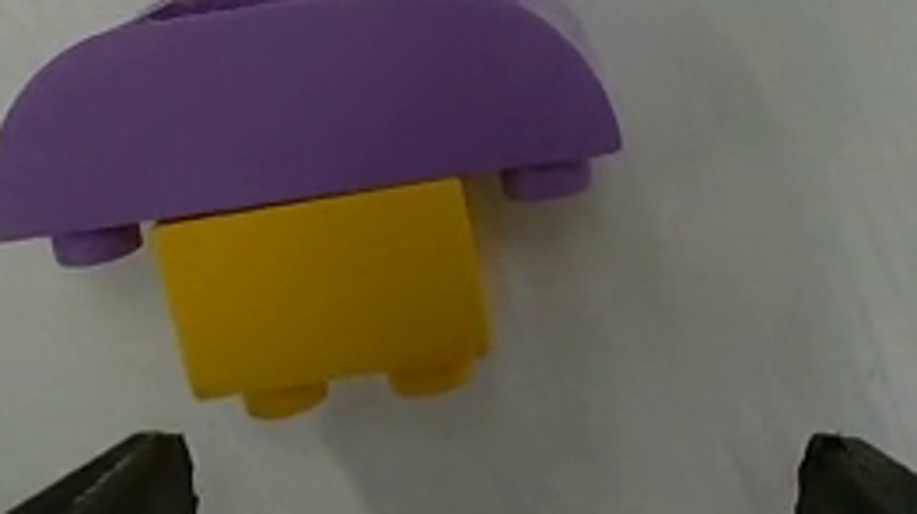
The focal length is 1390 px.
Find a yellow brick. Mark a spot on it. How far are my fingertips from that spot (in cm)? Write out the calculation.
Where the fingertips would meet: pixel (489, 464), depth ≈ 14.9 cm
Yellow brick: pixel (302, 295), depth ≈ 13.4 cm
Forward = object depth − fingertip depth = 13.4 − 14.9 = -1.5 cm
Right of the fingertips ≈ -1.8 cm
Down from the fingertips ≈ -1.8 cm
Total distance = √(forward² + right² + down²) = √((-1.5)² + (-1.8)² + (-1.8)²) = 3.0 cm
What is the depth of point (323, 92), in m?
0.13
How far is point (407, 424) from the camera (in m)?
0.17
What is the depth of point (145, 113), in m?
0.13
